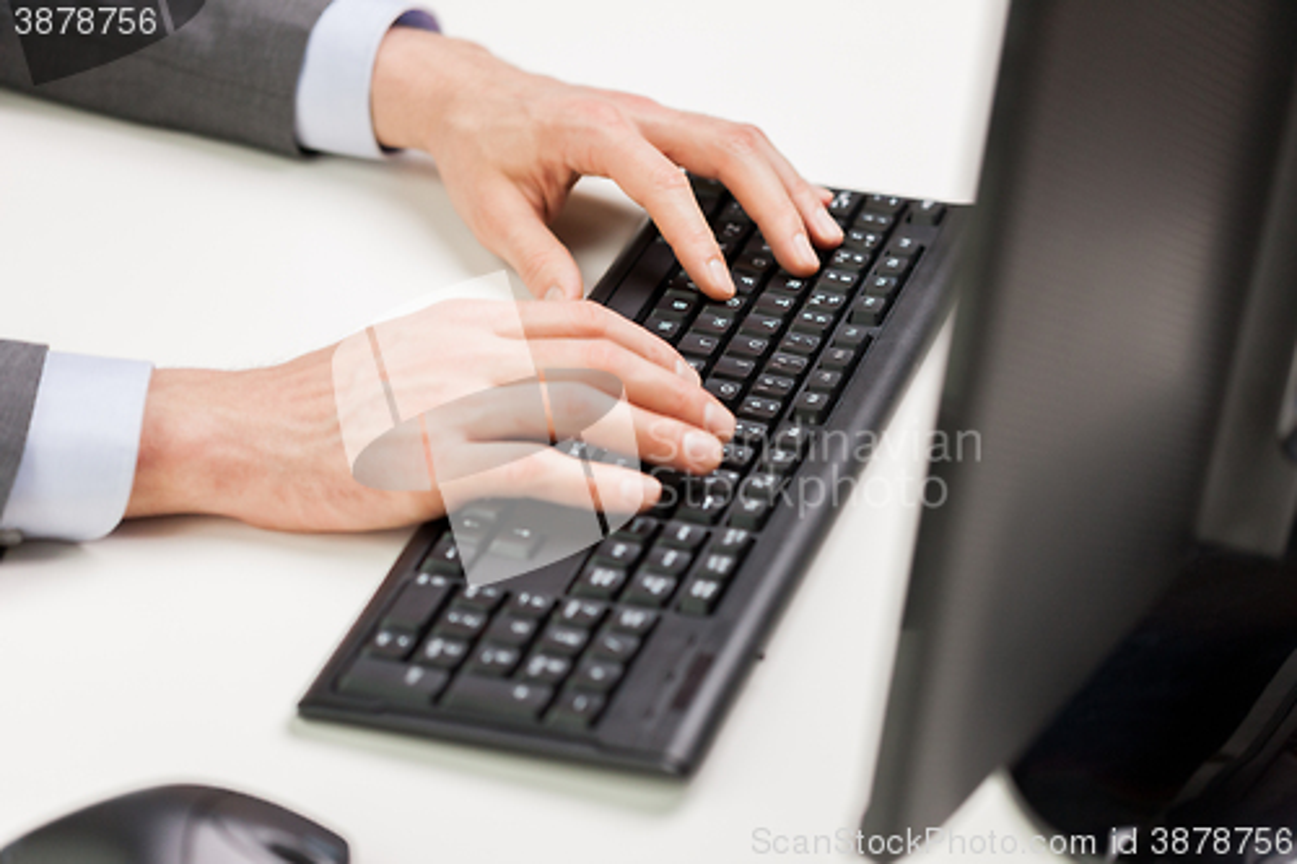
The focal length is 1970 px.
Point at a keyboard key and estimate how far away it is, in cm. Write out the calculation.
Position in the image: (392, 683)
Edge pixels: (341, 681), (444, 686)
Size in pixels = √((444 − 341)² + (686 − 681)²) = 103 px
True size ≈ 3.8 cm
Distance from the camera = focal length × true size ÷ size in pixels = 1970 × 3.8 ÷ 103 = 72.7 cm
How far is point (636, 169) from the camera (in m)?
0.974
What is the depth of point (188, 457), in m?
0.831
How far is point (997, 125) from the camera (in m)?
0.523
